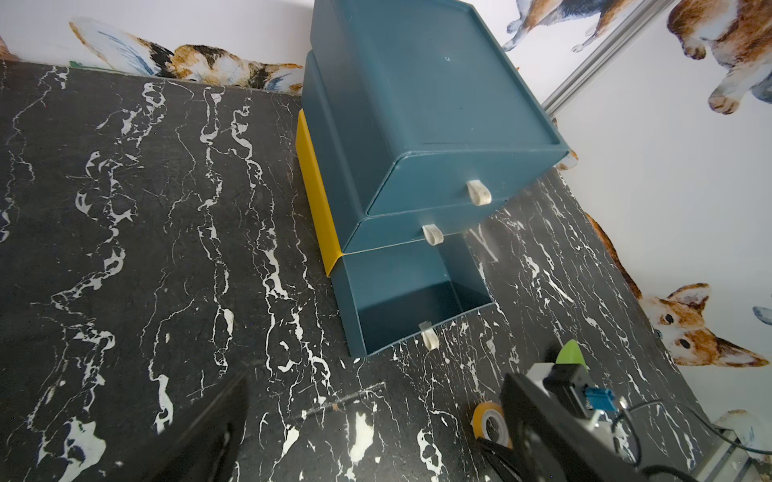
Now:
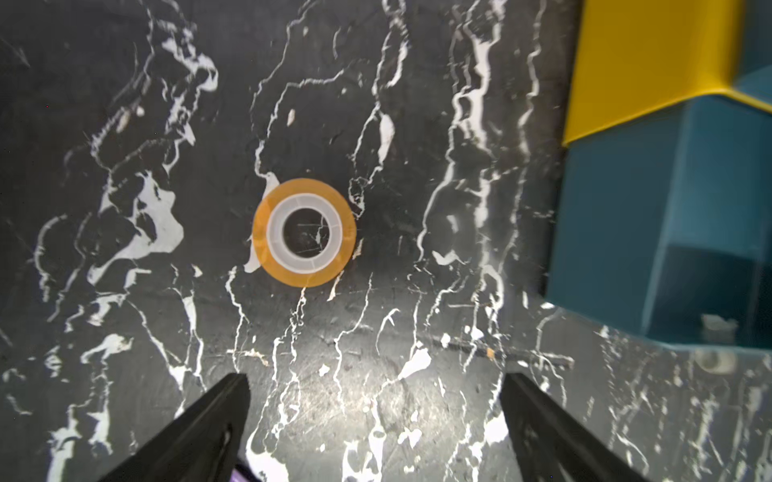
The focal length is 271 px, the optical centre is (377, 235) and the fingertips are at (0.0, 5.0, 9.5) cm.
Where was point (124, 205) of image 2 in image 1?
[56, 449]
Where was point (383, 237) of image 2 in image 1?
[244, 375]
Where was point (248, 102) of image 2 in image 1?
[138, 342]
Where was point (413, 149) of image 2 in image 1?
[247, 318]
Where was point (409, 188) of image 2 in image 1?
[252, 339]
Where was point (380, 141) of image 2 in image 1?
[226, 324]
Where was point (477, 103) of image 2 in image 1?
[276, 278]
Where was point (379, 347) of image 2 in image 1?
[262, 443]
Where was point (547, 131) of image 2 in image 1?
[319, 273]
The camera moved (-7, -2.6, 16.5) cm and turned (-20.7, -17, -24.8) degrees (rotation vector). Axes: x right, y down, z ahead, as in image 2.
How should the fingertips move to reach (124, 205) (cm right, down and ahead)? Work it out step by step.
Same point in image 1: (56, 449)
Lens distortion: small
Without the rotation = (56, 449) rotated by (20.7, 17, 24.8) degrees = (199, 207)
Disparity in x = 199 - 124 = 75 px
Pixels from centre = 199 - 377 = -178 px
Depth = (focal length × move right - pixels from centre × move ahead) / disparity = (271 × (-7) - (-178) × 16.5) / 75 = (-1897 - (-2937)) / 75 = 1040 / 75 = 13.9 cm
Right of the camera ≈ -13.1 cm
Down from the camera ≈ -1.4 cm
Offset = (right, down, depth) - fingertips = (-13.1, -1.4, 13.9) - (0.0, 5.0, 9.5) = (-13.1, -6.4, 4.4) cm
Is that point where the fingertips would close? no
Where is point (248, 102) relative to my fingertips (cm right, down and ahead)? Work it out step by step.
Same point in image 1: (138, 342)
Lens distortion: small, but non-square pixels can throw off triangulation
Depth ≈ 14.5 cm
Right of the camera ≈ -6.9 cm
Down from the camera ≈ -6.7 cm
Offset = (right, down, depth) - fingertips = (-6.9, -6.7, 14.5) - (0.0, 5.0, 9.5) = (-6.9, -11.7, 5.0) cm
Is that point where the fingertips would close? no
